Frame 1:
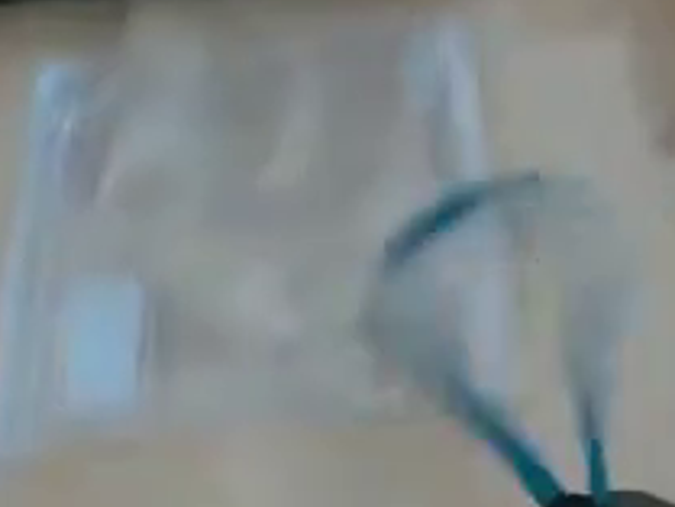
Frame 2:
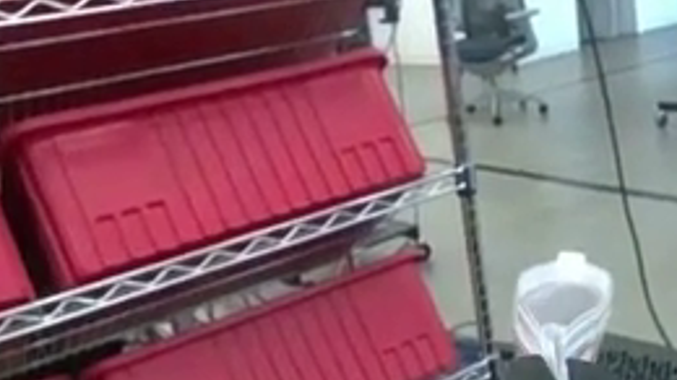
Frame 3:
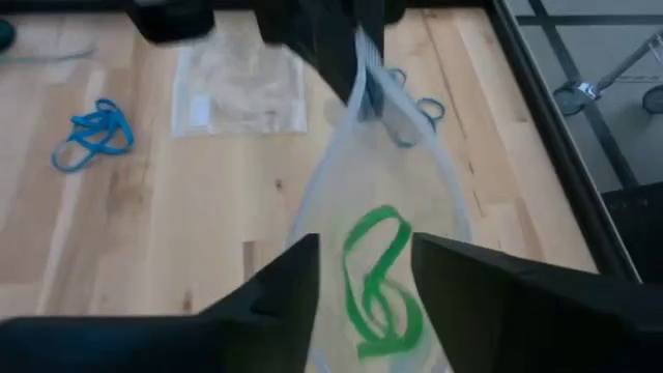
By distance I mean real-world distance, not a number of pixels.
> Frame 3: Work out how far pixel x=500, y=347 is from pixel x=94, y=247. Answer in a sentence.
Measured in 3D, the distance from pixel x=500, y=347 to pixel x=94, y=247 is 36.2 cm.
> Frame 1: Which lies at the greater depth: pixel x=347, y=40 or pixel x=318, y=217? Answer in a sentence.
As for pixel x=347, y=40 and pixel x=318, y=217, the farther away is pixel x=347, y=40.
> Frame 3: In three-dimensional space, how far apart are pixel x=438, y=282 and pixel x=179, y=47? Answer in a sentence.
In the real scene, pixel x=438, y=282 and pixel x=179, y=47 are separated by 45.5 cm, point to point.
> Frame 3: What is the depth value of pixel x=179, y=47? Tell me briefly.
Pixel x=179, y=47 appears at a camera distance of 42.5 cm.
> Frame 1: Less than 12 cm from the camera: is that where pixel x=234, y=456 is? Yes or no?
No.
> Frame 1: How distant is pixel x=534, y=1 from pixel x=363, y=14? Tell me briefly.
distance from pixel x=363, y=14 to pixel x=534, y=1 is roughly 6.4 cm
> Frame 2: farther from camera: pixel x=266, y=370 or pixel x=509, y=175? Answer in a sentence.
When pixel x=266, y=370 and pixel x=509, y=175 are compared by camera distance, the farther is pixel x=509, y=175.
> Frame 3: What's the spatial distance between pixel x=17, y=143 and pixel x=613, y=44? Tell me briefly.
The estimated distance from pixel x=613, y=44 to pixel x=17, y=143 is 216.4 cm.
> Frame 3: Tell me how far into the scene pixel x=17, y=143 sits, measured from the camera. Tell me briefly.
The scene depth at pixel x=17, y=143 is 35.3 cm.
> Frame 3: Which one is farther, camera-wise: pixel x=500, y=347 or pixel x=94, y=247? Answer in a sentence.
From the camera's viewpoint, the farther of pixel x=500, y=347 and pixel x=94, y=247 is pixel x=94, y=247.
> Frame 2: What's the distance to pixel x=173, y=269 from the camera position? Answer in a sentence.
Relative to the camera, pixel x=173, y=269 sits at a depth of 109.4 cm.
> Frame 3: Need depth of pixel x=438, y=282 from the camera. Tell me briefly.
The camera is separated from pixel x=438, y=282 by 8.6 cm.
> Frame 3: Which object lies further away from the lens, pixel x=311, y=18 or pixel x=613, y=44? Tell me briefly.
For pixel x=311, y=18 versus pixel x=613, y=44, the deeper object is pixel x=613, y=44.
